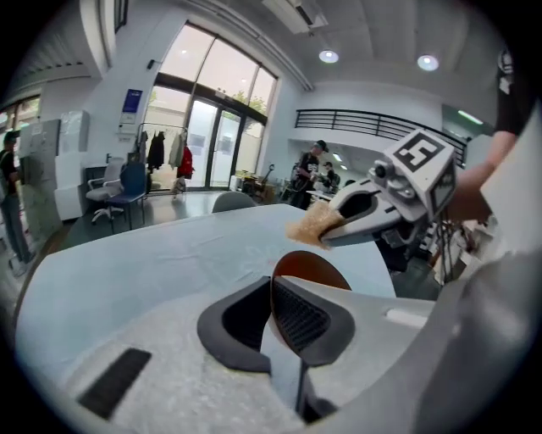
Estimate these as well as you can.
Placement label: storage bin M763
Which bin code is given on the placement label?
The bin code given on the placement label is M763.
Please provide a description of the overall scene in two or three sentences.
The photo shows a bright indoor workspace with a large pale table in the foreground, viewed through a wide-angle lens. Robotic gripper equipment is visible above the table, and several people are present in the room. Tall windows, glass doors and hanging garments can be seen in the background.
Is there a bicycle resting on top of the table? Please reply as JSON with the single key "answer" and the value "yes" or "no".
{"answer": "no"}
Depth reading at the point at (309, 266)?
15 cm
Is the point at (230, 178) further away from the camera than the point at (368, 263)? Return a boolean.
true
Of the point at (216, 146) and the point at (260, 162), is the latter farther from the camera? Return a boolean.
true
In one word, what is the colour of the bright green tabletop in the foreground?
White
